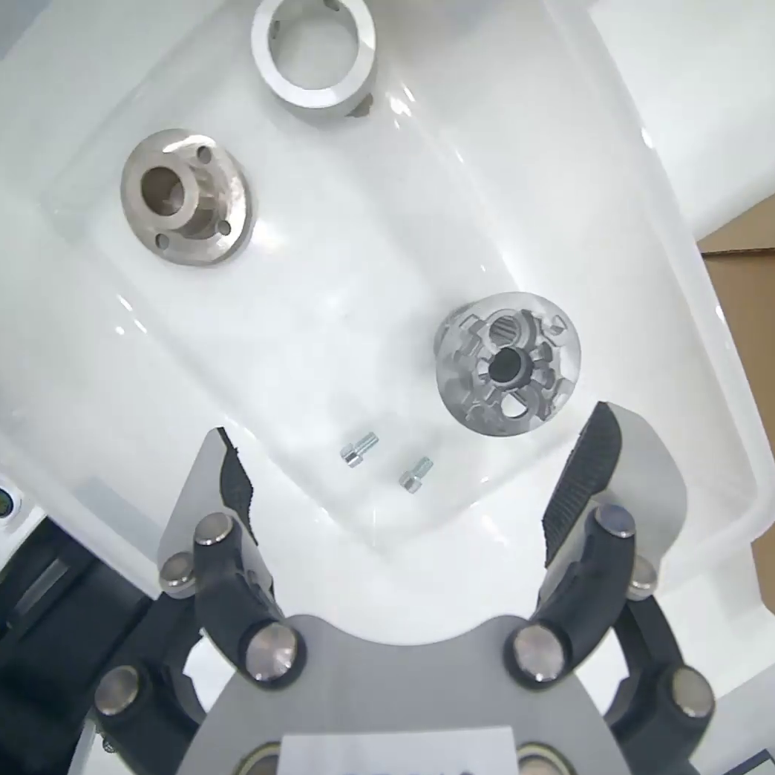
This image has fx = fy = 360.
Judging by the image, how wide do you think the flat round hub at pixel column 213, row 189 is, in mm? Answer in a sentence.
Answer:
Side to side, the width of the flat round hub at pixel column 213, row 189 is about 54 mm.
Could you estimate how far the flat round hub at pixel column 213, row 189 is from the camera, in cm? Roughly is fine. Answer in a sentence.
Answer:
Seen from the camera, the flat round hub at pixel column 213, row 189 lies at a depth of 16 cm.
